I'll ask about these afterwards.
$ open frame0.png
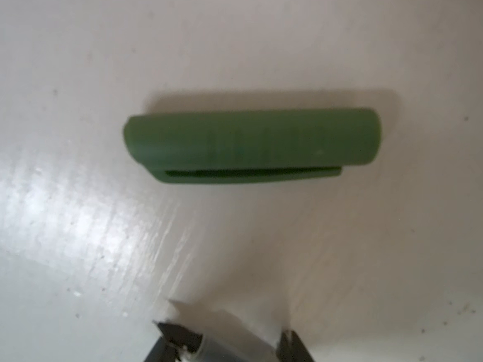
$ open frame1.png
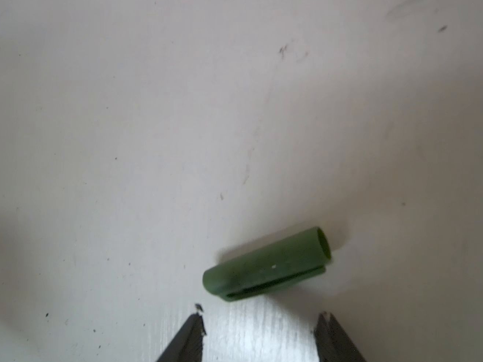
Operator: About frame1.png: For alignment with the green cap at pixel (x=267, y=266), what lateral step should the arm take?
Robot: Should be 0.4 centimetres right.
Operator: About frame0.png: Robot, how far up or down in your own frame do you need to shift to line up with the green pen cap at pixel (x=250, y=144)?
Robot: 6.7 centimetres up.
